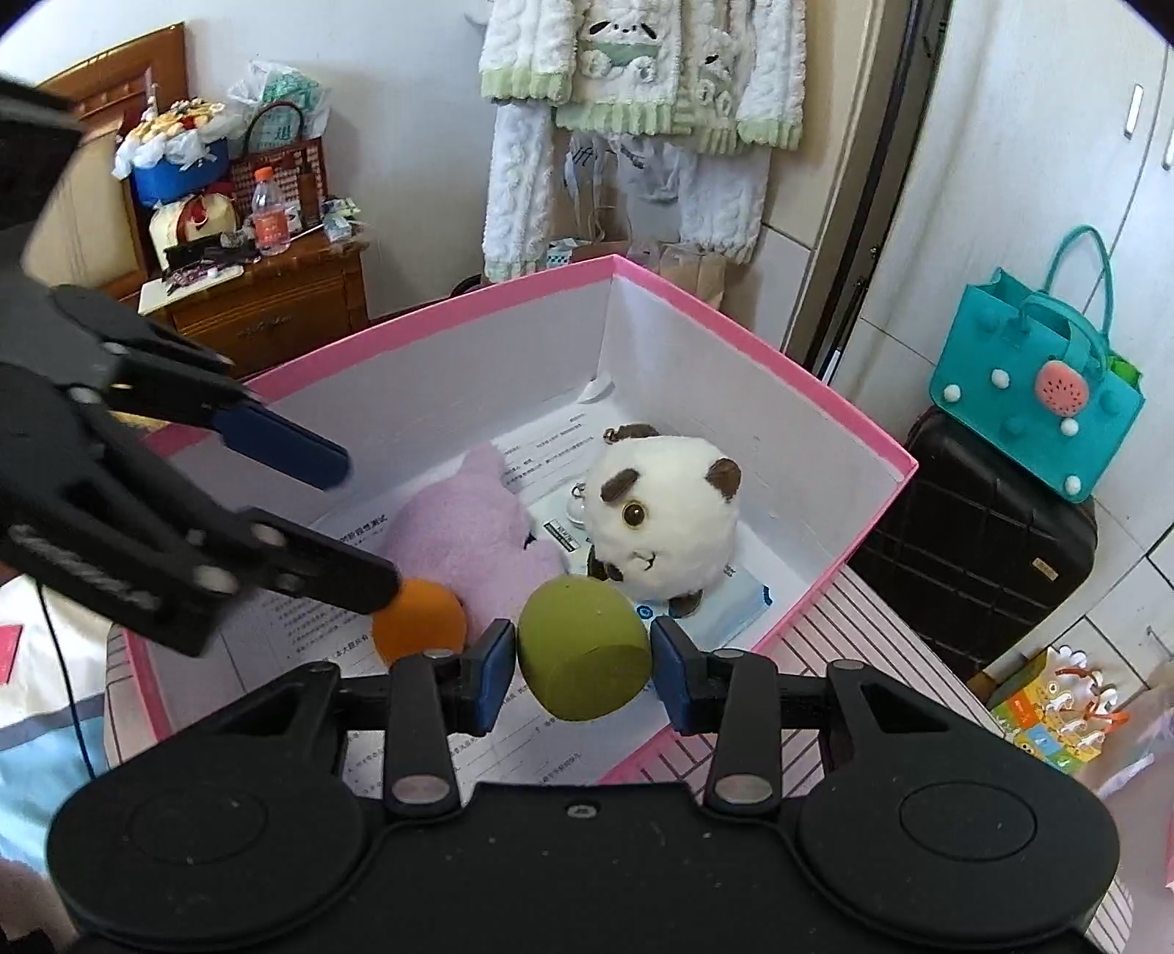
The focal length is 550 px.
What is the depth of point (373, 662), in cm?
22.9
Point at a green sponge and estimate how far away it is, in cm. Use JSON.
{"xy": [585, 654], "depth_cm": 13.2}
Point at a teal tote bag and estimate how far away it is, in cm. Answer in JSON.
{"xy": [1025, 372], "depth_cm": 50.1}
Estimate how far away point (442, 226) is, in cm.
125.5
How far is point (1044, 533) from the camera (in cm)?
53.4
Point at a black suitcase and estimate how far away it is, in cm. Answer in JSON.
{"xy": [976, 551], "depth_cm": 62.5}
